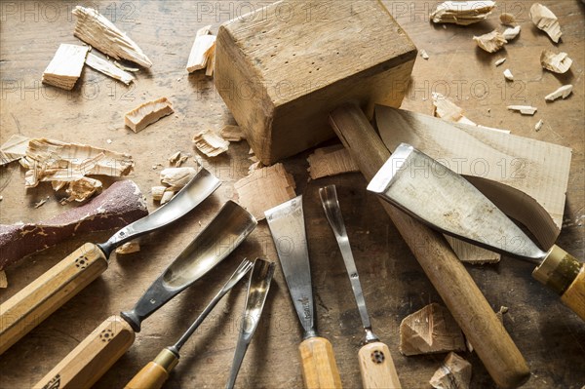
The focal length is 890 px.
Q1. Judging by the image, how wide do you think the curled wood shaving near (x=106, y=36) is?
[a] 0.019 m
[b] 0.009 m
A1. [a]

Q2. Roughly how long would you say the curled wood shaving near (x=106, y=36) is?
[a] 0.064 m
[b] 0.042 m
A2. [a]

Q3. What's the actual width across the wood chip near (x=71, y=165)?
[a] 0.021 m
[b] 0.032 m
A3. [b]

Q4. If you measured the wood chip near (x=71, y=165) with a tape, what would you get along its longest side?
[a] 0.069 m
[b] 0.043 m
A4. [a]

